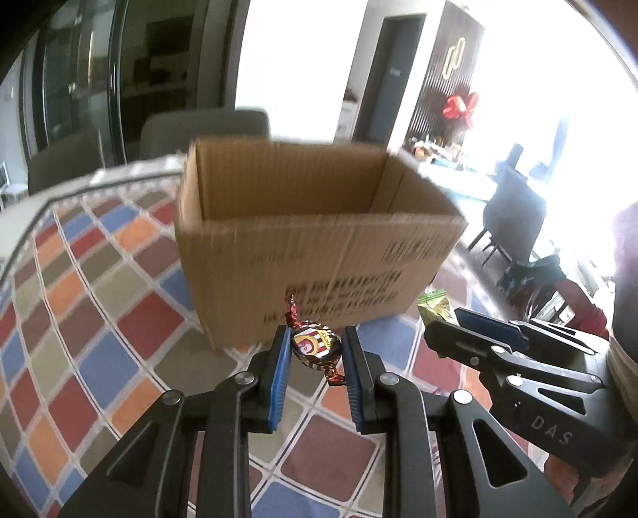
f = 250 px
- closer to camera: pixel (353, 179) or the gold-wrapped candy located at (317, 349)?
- Looks like the gold-wrapped candy located at (317, 349).
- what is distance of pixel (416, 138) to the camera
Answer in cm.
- Close to 216.8 cm.
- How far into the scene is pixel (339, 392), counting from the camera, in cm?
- 21.6 cm from the camera.
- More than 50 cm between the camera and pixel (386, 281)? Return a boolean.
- False
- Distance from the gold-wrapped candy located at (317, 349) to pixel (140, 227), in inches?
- Straight line: 14.4 in.
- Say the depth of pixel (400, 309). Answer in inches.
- Around 10.9 in.
